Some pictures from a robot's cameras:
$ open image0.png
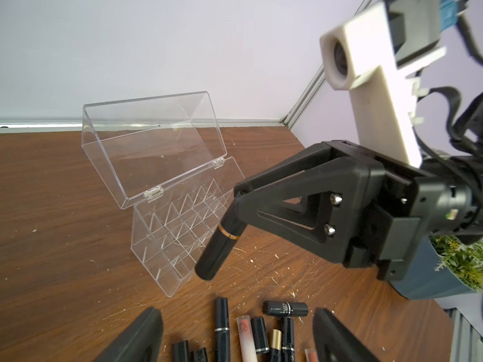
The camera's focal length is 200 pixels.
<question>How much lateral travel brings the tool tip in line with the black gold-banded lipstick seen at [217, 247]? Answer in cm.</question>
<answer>left by 1.4</answer>
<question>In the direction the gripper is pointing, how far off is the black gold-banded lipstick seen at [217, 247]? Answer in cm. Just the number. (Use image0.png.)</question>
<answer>6.4</answer>
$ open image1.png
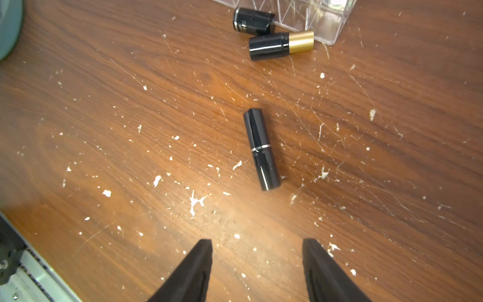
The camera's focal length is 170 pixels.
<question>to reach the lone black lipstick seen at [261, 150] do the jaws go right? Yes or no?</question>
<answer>Yes</answer>
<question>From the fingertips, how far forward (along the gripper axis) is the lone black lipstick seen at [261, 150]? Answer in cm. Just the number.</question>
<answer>8.9</answer>
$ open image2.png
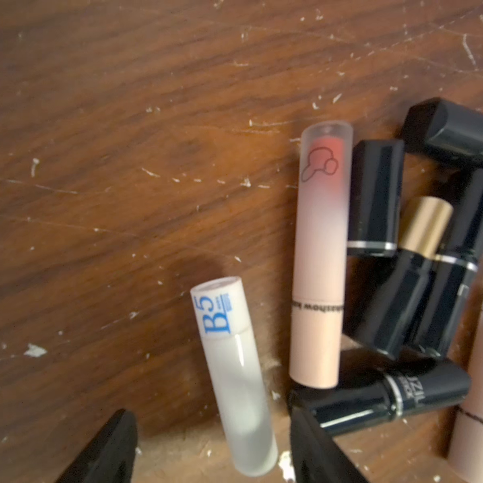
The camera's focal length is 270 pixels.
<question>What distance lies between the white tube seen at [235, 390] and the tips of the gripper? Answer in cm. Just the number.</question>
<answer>1.2</answer>
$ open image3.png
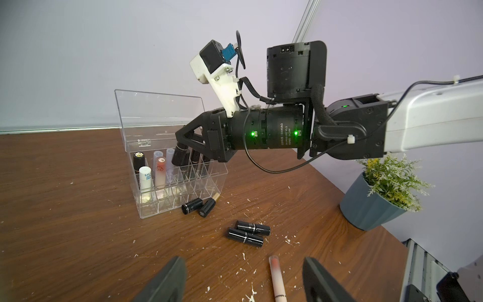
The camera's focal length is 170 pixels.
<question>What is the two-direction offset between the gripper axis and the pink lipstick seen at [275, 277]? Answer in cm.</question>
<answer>right by 6.1; down by 22.0</answer>
